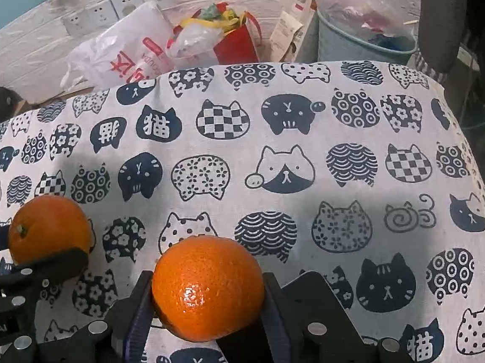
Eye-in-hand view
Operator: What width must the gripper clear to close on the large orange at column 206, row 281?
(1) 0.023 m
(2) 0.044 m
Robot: (2) 0.044 m
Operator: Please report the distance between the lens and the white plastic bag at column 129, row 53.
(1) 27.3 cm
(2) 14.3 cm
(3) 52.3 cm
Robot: (3) 52.3 cm
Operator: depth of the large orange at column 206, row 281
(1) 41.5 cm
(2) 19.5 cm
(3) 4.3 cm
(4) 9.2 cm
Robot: (4) 9.2 cm
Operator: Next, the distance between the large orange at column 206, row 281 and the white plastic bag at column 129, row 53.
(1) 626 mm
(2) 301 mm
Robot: (1) 626 mm
